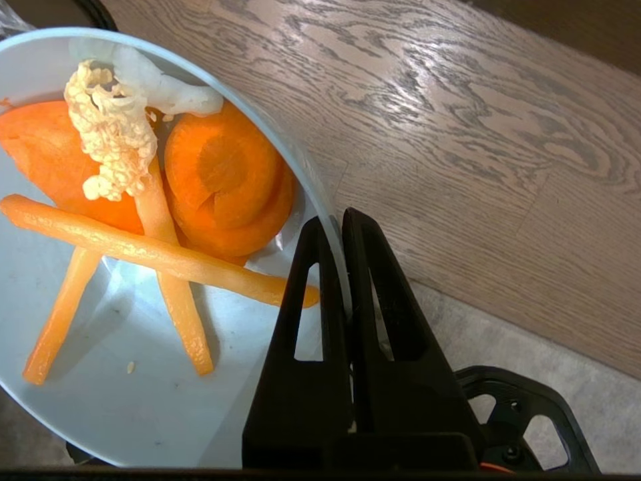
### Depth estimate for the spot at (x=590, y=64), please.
Roughly 0.664 meters.

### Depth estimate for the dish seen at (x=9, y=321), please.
Roughly 0.127 meters.

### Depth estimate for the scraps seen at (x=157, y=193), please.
Roughly 0.115 meters.

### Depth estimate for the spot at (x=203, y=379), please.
Roughly 0.148 meters.

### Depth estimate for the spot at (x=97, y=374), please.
Roughly 0.140 meters.

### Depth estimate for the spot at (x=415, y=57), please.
Roughly 0.680 meters.

